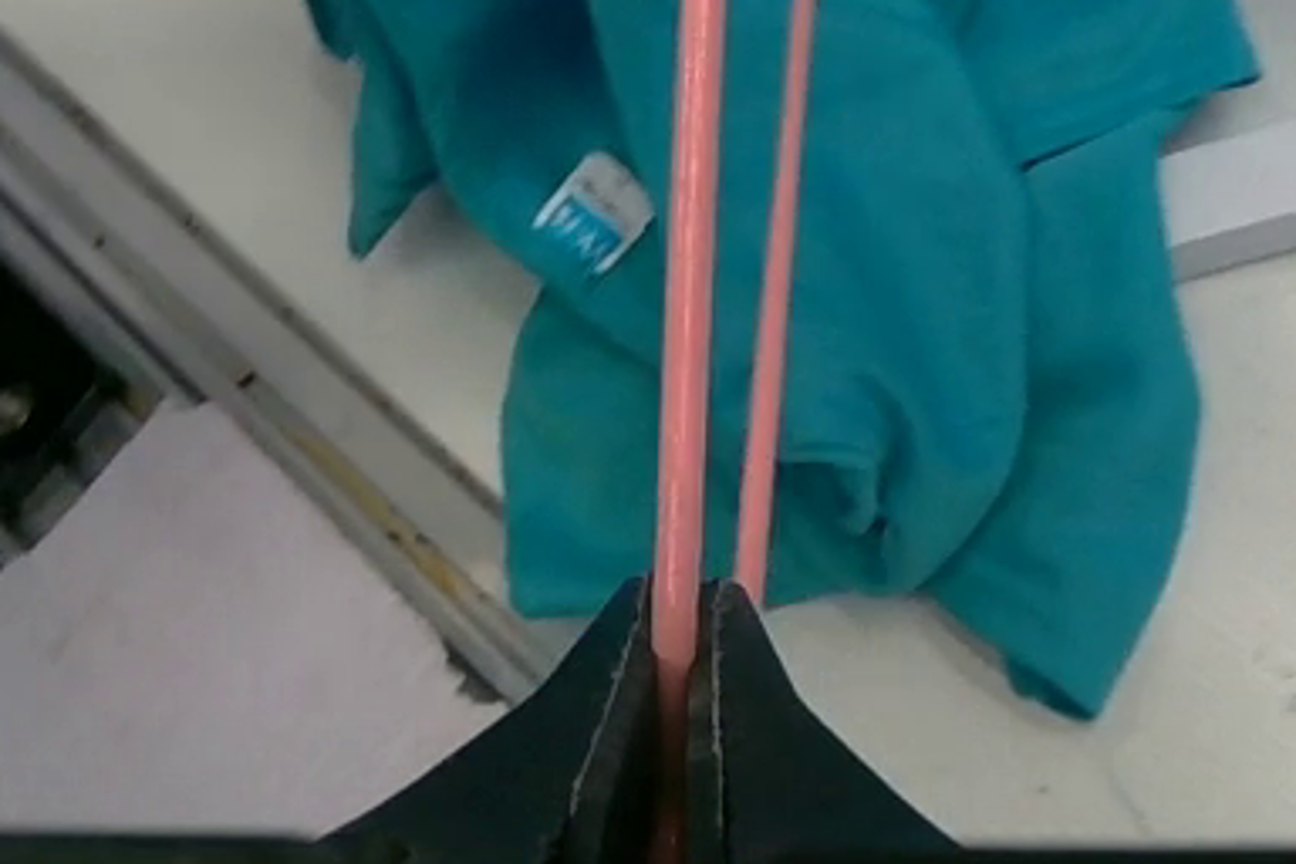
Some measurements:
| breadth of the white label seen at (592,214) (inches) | 1 |
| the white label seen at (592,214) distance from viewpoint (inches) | 15 |
